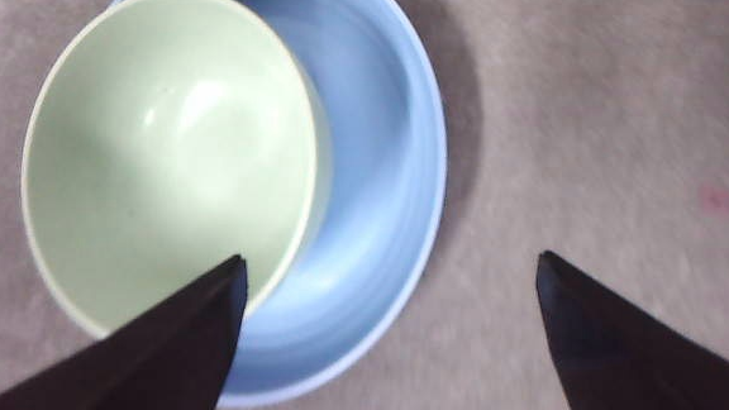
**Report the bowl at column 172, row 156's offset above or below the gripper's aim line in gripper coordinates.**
down by 1.6 inches

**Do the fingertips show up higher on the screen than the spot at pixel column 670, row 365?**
yes

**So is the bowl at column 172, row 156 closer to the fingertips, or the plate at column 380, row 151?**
plate

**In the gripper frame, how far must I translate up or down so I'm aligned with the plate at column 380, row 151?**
down by 1.0 inches

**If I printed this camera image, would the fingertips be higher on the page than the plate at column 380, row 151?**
no

